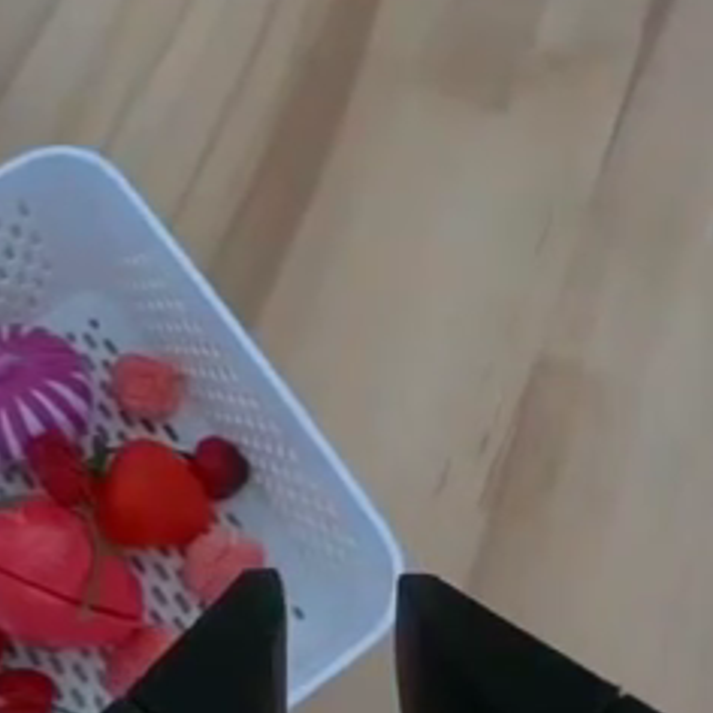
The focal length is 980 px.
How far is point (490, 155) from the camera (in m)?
0.42
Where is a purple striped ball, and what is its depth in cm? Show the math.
Position in the image: (13, 391)
Edges: (5, 329), (23, 454)
Size in pixels = √((23 - 5)² + (454 - 329)²) = 126 px
Actual size ≈ 4.5 cm
Distance = focal length × actual size / size in pixels = 980 × 4.5 / 126 = 35.0 cm
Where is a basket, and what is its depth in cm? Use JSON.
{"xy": [40, 249], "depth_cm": 35.7}
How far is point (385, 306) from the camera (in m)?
0.40
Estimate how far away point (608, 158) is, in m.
0.42
